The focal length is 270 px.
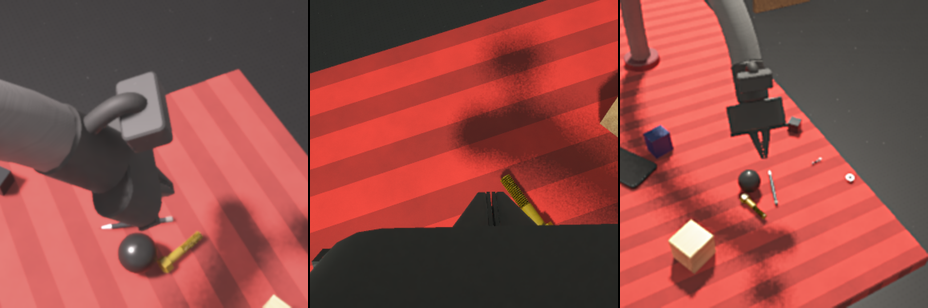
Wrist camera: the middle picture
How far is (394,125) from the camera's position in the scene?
26.6 centimetres

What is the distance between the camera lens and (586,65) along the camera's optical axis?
0.261 meters

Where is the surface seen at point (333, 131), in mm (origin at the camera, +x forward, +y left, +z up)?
(274, 126, 21)

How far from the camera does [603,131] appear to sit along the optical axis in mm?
233

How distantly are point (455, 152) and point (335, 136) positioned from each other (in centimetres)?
12.0

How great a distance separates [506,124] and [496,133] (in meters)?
0.014

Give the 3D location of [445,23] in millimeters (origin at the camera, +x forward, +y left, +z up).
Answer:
(1269, 86, 604)

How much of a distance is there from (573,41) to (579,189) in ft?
0.516

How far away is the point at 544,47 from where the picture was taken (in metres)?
0.276

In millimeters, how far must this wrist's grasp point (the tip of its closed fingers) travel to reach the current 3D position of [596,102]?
184

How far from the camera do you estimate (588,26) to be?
10.93 inches

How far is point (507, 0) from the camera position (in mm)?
1270

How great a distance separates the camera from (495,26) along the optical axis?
0.295 m

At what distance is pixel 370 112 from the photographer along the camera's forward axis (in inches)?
10.88

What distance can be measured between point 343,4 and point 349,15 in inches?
3.69

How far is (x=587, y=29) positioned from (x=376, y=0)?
1.399 meters

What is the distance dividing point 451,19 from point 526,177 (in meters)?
1.233

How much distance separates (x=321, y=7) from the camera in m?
1.421

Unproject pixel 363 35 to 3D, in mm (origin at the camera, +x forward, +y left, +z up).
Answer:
(1312, 469, 558)
